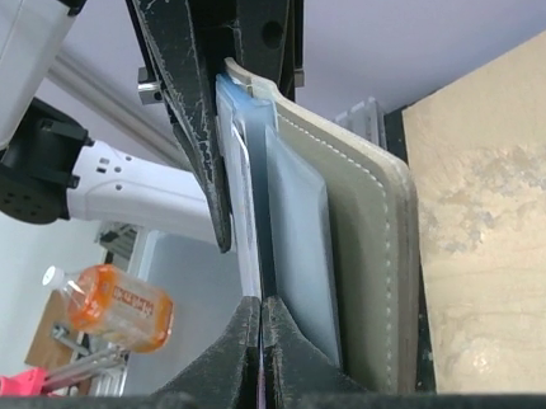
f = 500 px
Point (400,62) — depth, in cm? 69.0 cm
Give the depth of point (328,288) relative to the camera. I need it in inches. 4.1 in
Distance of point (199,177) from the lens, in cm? 21.6 cm
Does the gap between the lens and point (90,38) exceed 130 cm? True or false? False
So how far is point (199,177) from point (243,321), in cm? 11.2 cm
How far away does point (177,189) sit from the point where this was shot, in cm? 46.4 cm
